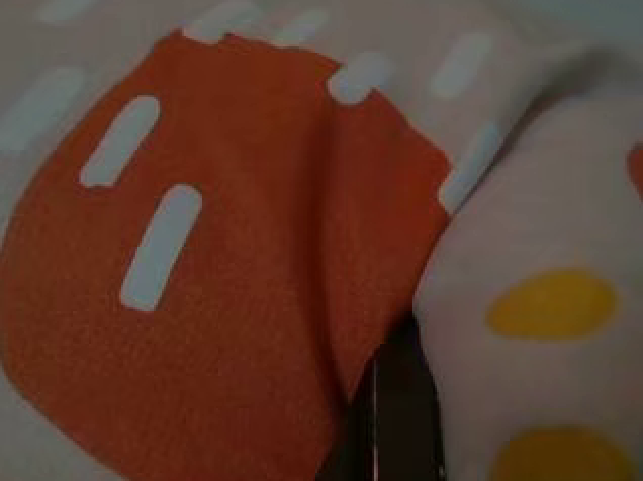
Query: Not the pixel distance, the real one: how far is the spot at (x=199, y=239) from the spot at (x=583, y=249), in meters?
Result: 0.048 m.
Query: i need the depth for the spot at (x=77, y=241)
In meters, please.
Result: 0.109 m.
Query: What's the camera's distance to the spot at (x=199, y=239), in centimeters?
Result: 10.6 cm.
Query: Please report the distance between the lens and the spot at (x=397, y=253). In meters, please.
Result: 0.100 m.
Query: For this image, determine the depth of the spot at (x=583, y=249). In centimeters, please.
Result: 8.4 cm.
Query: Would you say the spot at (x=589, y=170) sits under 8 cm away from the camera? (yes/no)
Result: No.
